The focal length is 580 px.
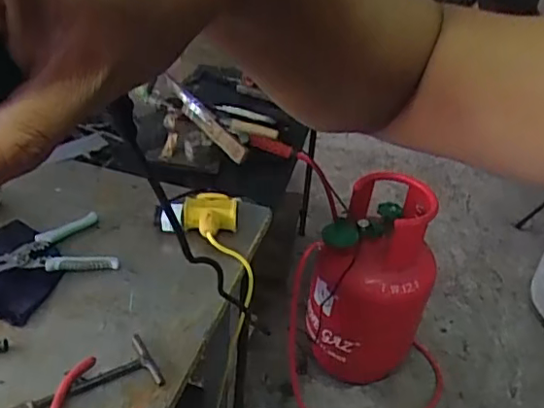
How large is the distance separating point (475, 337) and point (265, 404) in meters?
0.730

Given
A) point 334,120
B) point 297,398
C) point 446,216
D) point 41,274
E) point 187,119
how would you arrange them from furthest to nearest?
point 446,216
point 297,398
point 187,119
point 41,274
point 334,120

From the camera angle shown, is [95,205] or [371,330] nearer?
[95,205]

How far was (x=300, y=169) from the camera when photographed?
1.944m

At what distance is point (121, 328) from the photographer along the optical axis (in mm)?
743

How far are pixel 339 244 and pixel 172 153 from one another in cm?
45.3

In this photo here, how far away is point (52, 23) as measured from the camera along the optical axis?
0.174m

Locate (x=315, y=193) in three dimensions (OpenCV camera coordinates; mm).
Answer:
(172, -41, 2324)

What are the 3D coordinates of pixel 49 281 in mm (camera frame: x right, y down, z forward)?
(-307, 106, 786)

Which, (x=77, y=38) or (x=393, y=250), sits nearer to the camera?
(x=77, y=38)

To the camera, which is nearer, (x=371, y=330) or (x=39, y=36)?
(x=39, y=36)

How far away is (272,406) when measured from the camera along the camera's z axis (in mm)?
1538

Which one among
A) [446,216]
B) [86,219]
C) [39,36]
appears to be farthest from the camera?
[446,216]

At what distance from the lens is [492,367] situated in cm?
174.5

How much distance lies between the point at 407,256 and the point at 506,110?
1109 millimetres

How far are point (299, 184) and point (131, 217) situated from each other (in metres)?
1.140

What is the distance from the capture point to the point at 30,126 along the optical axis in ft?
0.578

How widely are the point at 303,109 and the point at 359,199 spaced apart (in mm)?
1176

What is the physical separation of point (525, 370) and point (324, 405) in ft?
2.042

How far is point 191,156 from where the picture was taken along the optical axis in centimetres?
126.4

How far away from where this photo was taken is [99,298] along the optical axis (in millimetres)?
771

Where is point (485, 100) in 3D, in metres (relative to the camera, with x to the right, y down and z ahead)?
(0.123, -0.060, 0.340)

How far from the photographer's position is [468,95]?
348mm
